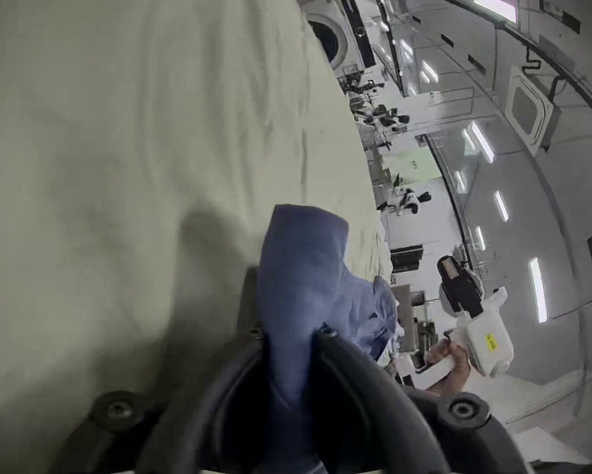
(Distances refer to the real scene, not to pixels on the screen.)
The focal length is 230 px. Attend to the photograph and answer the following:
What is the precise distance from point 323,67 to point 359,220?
1.605ft

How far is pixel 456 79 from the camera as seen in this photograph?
195.93 inches

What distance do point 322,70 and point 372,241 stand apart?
1.880ft

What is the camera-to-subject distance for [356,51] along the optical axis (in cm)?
111.5

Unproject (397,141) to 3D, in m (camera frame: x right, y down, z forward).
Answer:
(3.313, -3.015, 6.478)

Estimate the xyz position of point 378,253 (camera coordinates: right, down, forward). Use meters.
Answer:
(0.306, 0.064, 0.811)

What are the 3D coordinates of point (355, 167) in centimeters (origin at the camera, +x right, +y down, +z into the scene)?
(19.9, -22.6, 71.6)

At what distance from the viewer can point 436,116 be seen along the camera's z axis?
556.0 cm

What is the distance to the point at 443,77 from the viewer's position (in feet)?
17.36

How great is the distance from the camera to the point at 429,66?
5514mm

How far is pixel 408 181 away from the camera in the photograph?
482.4cm

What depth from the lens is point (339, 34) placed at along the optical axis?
3.331 feet

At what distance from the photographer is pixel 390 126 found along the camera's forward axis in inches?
156.35

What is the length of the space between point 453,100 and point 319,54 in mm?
7304

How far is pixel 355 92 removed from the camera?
585.6 cm

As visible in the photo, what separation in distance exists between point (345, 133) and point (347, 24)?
0.98 m
